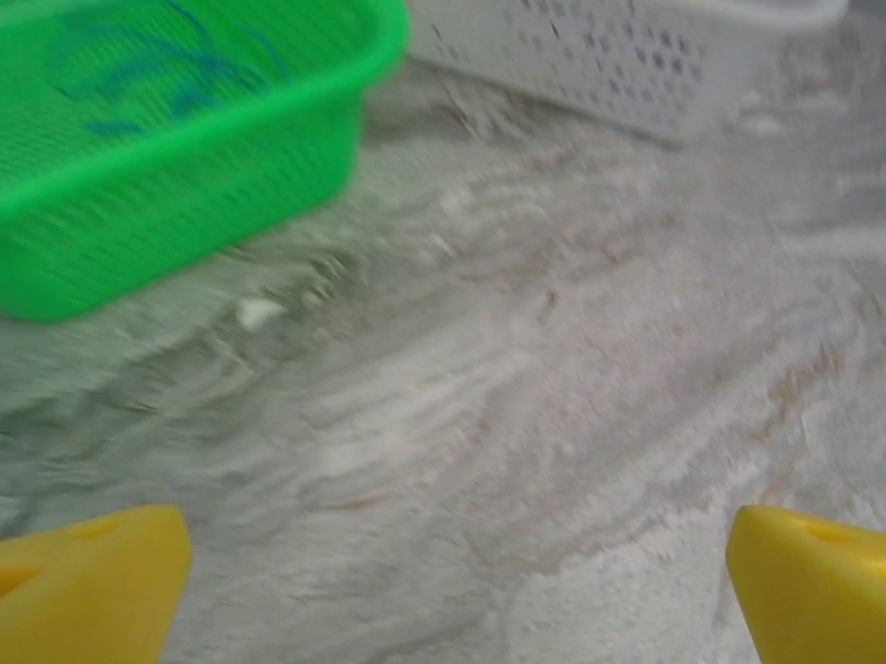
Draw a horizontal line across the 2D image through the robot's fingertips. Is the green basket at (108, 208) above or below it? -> above
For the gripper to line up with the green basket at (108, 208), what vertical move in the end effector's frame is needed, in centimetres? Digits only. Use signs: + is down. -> -2.4
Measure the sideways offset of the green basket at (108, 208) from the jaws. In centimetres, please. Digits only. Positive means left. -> 14.0
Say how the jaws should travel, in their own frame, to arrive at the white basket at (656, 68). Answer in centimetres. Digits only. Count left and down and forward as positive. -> [-11.5, -7.6, 28.0]
